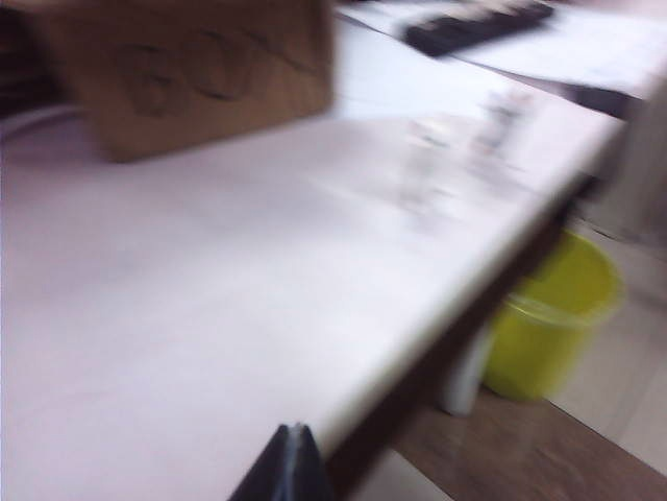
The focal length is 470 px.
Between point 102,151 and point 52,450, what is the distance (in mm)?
213

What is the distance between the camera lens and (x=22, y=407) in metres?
0.205

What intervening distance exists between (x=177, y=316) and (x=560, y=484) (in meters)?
0.835

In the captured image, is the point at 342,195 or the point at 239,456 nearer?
the point at 239,456

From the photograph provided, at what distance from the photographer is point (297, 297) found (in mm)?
246

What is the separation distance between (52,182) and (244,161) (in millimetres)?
131

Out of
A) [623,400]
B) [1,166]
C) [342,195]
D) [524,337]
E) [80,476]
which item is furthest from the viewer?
[623,400]

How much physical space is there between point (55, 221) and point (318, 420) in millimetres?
215

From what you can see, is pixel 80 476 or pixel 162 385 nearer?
pixel 80 476

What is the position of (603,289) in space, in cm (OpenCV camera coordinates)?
(47.1, 6.8, 85.6)

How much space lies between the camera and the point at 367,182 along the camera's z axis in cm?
32.1

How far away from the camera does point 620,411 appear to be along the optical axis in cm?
92.7

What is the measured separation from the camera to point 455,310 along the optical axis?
0.843 feet

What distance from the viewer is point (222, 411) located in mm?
201

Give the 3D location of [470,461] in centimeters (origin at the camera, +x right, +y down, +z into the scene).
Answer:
(23.1, 37.9, 85.9)

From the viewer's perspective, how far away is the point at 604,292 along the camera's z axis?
849mm

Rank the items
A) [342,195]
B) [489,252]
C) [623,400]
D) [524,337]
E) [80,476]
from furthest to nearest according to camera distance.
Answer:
1. [623,400]
2. [524,337]
3. [342,195]
4. [489,252]
5. [80,476]

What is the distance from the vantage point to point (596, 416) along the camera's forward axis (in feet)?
3.022

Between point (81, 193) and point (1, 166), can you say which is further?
point (1, 166)

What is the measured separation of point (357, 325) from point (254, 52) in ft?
0.712

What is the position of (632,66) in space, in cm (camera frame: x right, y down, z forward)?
(26.5, -16.9, 43.3)

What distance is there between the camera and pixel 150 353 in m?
0.224
